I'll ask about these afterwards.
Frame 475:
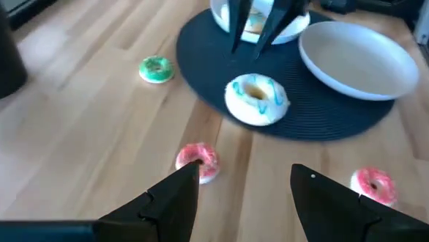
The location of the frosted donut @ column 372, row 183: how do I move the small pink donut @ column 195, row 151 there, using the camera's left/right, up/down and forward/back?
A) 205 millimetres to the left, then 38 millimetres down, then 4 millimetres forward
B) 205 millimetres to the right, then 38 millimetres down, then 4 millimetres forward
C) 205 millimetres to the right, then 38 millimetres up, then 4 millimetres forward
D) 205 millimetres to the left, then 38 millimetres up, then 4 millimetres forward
B) 205 millimetres to the right, then 38 millimetres down, then 4 millimetres forward

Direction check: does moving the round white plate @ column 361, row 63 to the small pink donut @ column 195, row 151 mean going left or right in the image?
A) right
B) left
B) left

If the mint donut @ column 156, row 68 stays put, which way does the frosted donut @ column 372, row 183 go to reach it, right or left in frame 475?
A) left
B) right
A) left

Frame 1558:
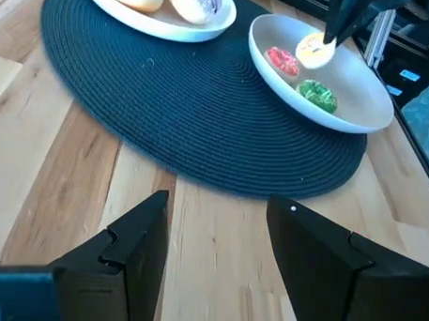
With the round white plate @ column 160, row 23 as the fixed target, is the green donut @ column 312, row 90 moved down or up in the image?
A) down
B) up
B) up

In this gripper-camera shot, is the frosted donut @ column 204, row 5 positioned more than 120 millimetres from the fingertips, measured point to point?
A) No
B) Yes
B) Yes

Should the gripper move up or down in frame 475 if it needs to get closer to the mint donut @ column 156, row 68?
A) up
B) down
A) up

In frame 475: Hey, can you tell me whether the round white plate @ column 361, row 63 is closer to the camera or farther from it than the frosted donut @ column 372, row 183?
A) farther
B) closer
A) farther

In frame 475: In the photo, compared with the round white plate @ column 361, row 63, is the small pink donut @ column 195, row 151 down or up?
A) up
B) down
B) down

